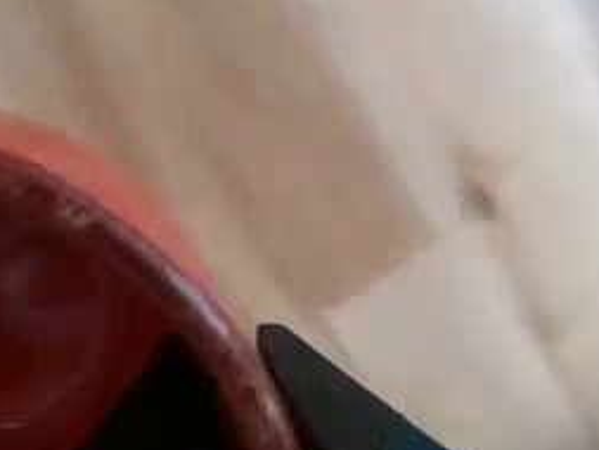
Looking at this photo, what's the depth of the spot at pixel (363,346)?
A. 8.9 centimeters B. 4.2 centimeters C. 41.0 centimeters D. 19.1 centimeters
D. 19.1 centimeters
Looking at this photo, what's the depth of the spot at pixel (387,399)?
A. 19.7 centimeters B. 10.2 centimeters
A. 19.7 centimeters
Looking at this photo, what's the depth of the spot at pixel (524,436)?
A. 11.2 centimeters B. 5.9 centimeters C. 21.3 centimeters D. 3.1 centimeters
C. 21.3 centimeters
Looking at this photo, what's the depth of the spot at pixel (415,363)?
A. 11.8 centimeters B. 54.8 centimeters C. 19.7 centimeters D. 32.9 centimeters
C. 19.7 centimeters
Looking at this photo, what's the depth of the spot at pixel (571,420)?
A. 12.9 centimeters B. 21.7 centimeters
B. 21.7 centimeters
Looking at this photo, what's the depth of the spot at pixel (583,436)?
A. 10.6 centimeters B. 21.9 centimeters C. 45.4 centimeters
B. 21.9 centimeters
